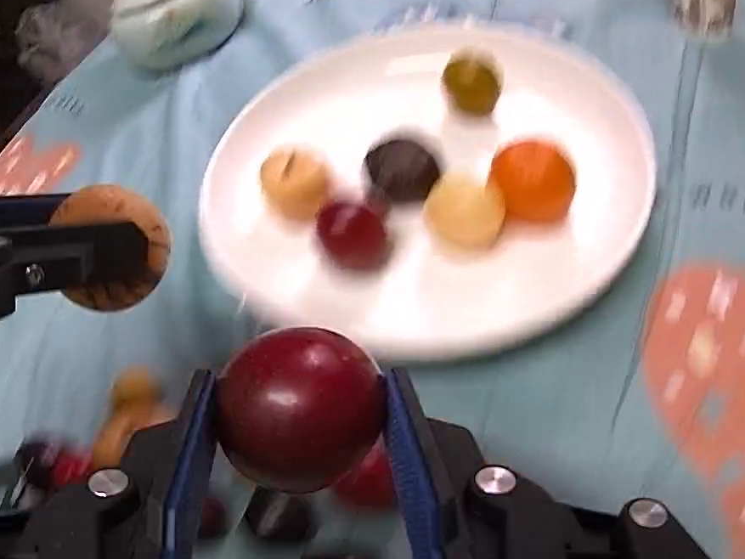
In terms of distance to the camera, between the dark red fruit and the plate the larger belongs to the plate.
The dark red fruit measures 39 millimeters across.
